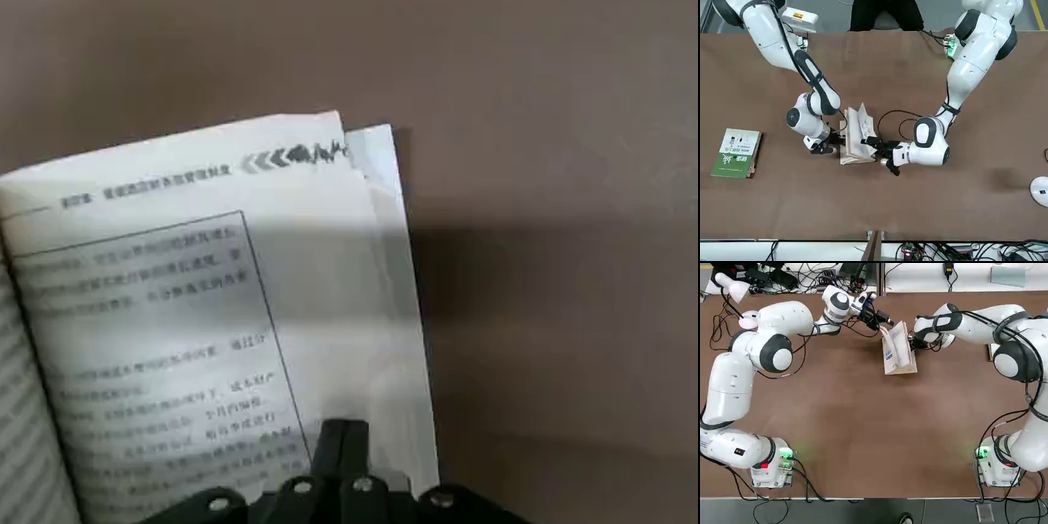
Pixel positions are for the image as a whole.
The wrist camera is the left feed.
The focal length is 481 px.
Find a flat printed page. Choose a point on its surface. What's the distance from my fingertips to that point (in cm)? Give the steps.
Where the fingertips would meet: pixel (349, 443), depth ≈ 15.6 cm
Flat printed page: pixel (202, 323), depth ≈ 15.0 cm
Forward = object depth - fingertip depth = 15.0 - 15.6 = -0.6 cm
Right of the fingertips ≈ -4.6 cm
Down from the fingertips ≈ -4.0 cm
Straight-line distance = √(forward² + right² + down²) = √((-0.6)² + (-4.6)² + (-4.0)²) = 6.1 cm
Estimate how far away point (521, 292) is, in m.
0.140
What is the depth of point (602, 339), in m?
0.133
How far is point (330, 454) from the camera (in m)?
0.126
